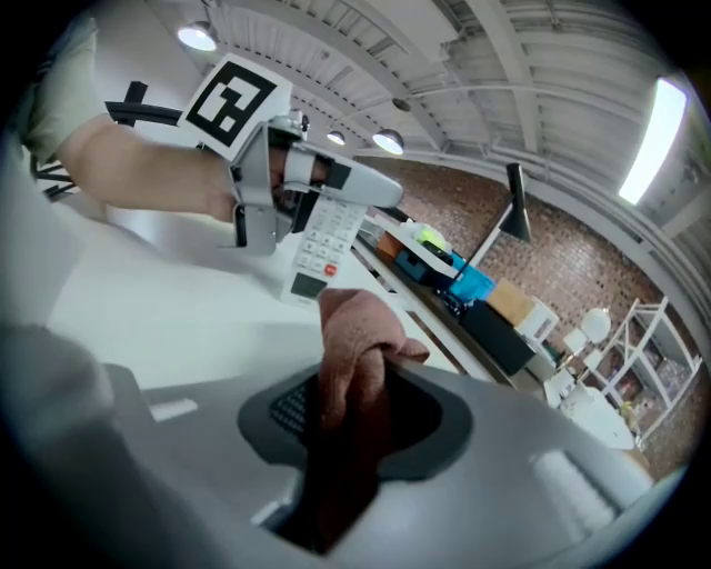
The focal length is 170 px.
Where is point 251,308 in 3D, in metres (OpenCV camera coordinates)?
(-0.096, 0.028, 0.138)

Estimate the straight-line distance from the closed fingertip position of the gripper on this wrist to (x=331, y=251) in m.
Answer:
0.093

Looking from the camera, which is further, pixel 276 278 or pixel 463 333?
pixel 463 333

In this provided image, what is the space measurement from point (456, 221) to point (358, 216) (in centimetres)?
293.2

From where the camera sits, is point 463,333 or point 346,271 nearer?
point 346,271

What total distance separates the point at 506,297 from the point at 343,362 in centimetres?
49.4

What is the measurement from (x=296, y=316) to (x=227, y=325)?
0.063 m

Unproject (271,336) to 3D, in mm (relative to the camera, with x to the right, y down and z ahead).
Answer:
(-70, 48, 126)

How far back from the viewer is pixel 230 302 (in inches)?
5.10

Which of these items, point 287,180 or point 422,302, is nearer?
point 287,180

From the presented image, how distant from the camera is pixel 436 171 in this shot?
9.121ft

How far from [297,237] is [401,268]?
0.396 meters

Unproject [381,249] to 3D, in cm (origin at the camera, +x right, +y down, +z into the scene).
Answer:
(10.3, -12.0, 69.4)

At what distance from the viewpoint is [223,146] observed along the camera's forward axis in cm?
7.4

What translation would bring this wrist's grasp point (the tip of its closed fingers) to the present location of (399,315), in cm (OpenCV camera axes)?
(7.6, 0.7, 15.7)

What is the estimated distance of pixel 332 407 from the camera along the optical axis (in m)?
0.066

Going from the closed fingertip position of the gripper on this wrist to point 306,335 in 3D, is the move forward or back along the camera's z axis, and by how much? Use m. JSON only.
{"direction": "forward", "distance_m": 0.038}

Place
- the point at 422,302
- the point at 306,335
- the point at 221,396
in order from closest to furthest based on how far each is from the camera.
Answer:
the point at 221,396 → the point at 306,335 → the point at 422,302

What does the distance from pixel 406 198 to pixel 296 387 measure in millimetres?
3805

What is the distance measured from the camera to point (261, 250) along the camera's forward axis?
0.489 ft

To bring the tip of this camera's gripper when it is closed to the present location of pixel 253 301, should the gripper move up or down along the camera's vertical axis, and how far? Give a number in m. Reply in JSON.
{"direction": "up", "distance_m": 0.030}

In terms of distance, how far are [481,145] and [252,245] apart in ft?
10.239

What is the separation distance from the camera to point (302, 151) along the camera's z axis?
0.342 ft

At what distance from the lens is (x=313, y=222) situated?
5.62 inches

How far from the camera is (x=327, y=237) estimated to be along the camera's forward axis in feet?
0.491

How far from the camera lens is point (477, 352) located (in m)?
0.335

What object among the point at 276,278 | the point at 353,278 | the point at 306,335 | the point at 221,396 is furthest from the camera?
the point at 353,278
